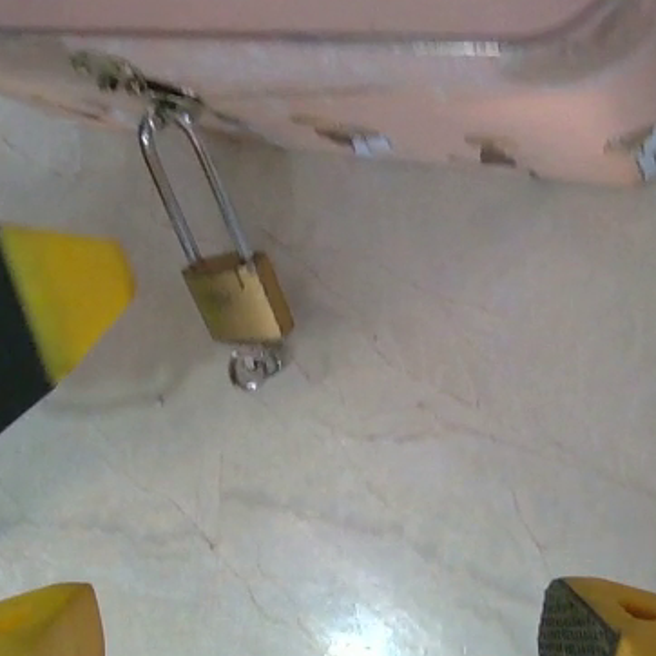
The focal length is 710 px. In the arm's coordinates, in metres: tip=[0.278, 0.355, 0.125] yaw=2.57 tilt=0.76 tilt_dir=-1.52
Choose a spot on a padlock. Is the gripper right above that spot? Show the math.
Padlock: pixel (236, 290)
Going straight down, the gripper lands at: (522, 531)
Offset right in the image ≈ -0.074 m
Offset up in the image ≈ 0.069 m
Image right, in the arm's axes = (cos(yaw), sin(yaw)) = (cos(2.57), sin(2.57)) = (-0.841, 0.541)
Image up, in the arm's axes = (-sin(yaw), cos(yaw)) = (-0.541, -0.841)
Move = offset right * image right + offset up * image up = -0.074 * (-0.841, 0.541) + 0.069 * (-0.541, -0.841) = (0.025, -0.098) m
New position = tip + move = (0.278, 0.355) + (0.025, -0.098) = (0.303, 0.257) m
Length of the move = sqrt(0.025^2 + (-0.098)^2) = 0.101 m
Lined up (within 0.02 m)? 0.101 >= 0.02, so no
